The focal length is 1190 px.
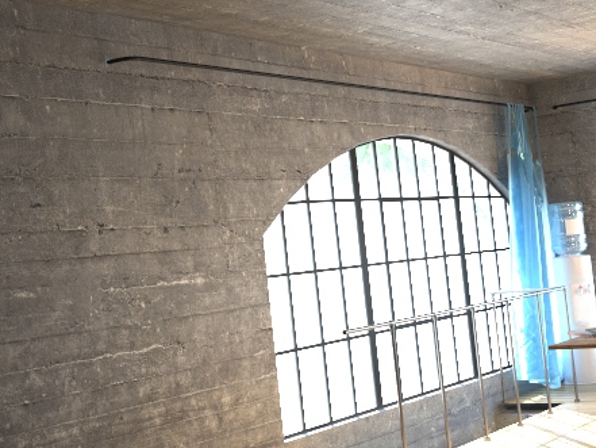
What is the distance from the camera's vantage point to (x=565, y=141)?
10376 millimetres

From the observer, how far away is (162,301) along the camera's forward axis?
234 inches

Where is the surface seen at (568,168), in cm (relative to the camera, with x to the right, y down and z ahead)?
(224, -47, 1037)

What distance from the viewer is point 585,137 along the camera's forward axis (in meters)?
10.3

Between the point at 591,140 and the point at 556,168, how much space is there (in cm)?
37

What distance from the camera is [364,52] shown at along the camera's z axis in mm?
7836

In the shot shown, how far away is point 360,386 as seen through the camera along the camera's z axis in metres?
34.2

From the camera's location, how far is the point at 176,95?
6.22m

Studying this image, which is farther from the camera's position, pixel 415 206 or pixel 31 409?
pixel 415 206

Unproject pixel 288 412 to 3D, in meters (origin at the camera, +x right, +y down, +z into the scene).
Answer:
(-0.18, 3.32, 21.30)

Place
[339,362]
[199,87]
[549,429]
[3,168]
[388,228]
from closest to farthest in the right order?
[3,168]
[199,87]
[549,429]
[339,362]
[388,228]

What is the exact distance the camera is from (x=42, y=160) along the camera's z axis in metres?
5.30

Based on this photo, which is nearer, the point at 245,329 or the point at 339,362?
the point at 245,329

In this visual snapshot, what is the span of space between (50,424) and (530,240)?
17.4 ft

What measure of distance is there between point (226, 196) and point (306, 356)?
28.6 m

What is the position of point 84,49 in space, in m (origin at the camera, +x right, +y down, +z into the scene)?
(-1.02, -0.84, 5.62)

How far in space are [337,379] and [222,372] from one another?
28379 mm

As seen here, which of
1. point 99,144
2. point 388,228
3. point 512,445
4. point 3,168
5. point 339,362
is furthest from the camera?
point 388,228

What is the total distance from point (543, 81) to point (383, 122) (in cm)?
276

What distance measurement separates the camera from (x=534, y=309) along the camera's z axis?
9.48m

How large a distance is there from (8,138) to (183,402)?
1.69 meters

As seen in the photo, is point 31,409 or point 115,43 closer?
point 31,409

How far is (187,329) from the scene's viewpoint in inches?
240
